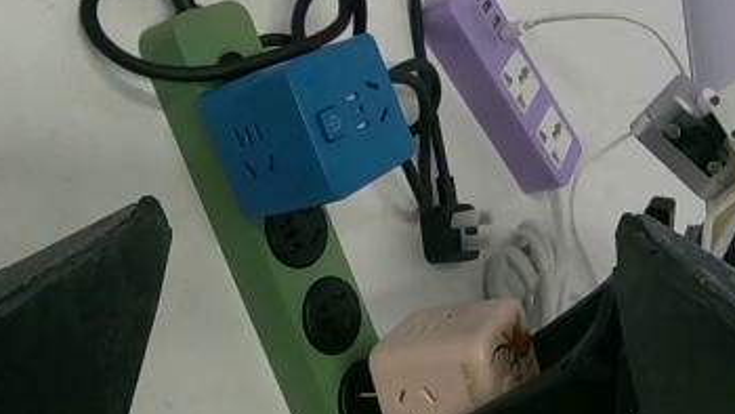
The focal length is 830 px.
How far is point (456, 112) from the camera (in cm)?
54.5
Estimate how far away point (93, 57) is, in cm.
35.7
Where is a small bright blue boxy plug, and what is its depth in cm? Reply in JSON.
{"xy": [309, 129], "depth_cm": 32.3}
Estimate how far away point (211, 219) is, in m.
0.384
